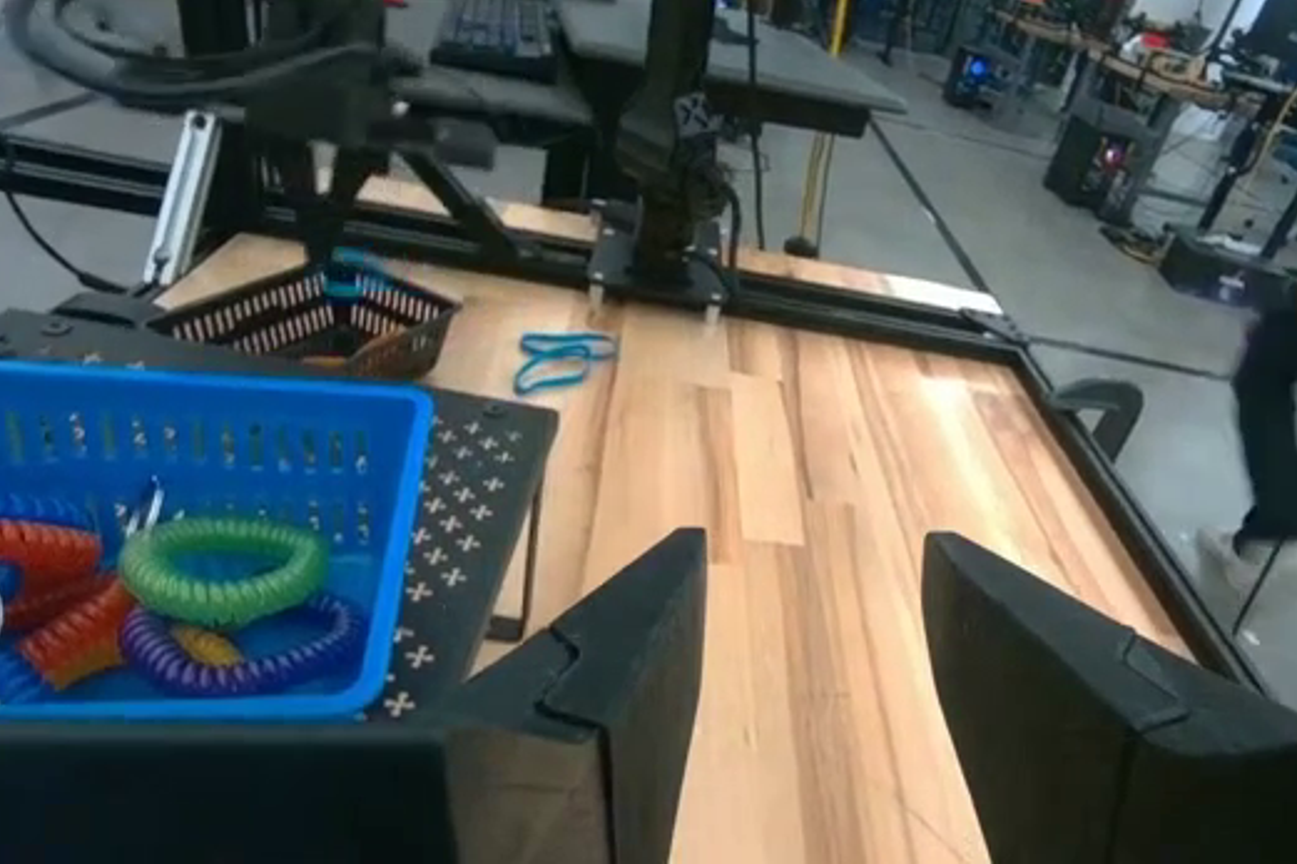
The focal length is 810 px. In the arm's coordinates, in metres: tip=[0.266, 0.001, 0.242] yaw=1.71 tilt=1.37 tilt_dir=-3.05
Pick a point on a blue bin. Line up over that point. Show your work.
Blue bin: at (190, 506)
Going straight down, the gripper lands: below the picture
Gap right in the picture ≈ -0.155 m
Gap up in the picture ≈ 0.100 m
Picture right, in the arm's axes = (cos(yaw), sin(yaw)) = (cos(1.71), sin(1.71)) = (-0.139, 0.990)
Picture up, in the arm's axes = (-sin(yaw), cos(yaw)) = (-0.990, -0.139)
Move = gap right × picture right + gap up × picture up = -0.155 × (-0.139, 0.990) + 0.100 × (-0.990, -0.139) = (-0.077, -0.167) m
Goal = tip + move = (0.266, 0.001) + (-0.077, -0.167) = (0.189, -0.166) m
Distance to move = √((-0.077)² + (-0.167)²) = 0.184 m
Lined up already (within 0.02 m)? 0.184 ≥ 0.02, so no
